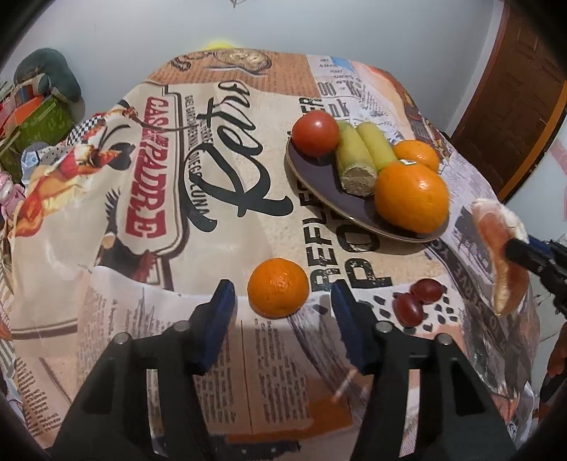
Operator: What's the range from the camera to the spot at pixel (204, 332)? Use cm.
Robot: I'd estimate 7.4 centimetres.
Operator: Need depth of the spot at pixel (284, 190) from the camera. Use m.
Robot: Somewhere near 0.193 metres.
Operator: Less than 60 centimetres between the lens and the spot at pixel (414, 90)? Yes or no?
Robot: No.
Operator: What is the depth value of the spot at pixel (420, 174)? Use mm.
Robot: 132 millimetres, roughly.
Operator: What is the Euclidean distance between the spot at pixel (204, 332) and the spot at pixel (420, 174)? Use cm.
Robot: Looks like 16.2 centimetres.
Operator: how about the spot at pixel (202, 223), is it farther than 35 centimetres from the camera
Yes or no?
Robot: No.
